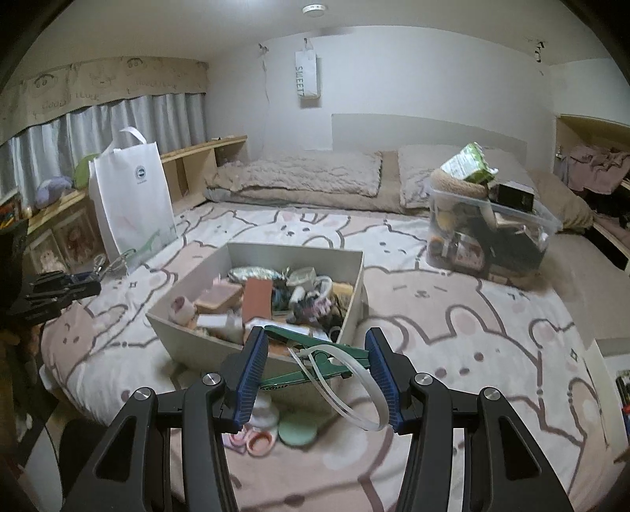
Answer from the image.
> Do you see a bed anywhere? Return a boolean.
true
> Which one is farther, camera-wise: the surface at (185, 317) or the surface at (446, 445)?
the surface at (185, 317)
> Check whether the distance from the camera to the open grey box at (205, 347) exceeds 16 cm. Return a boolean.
true
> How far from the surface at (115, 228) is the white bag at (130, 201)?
9.3 cm
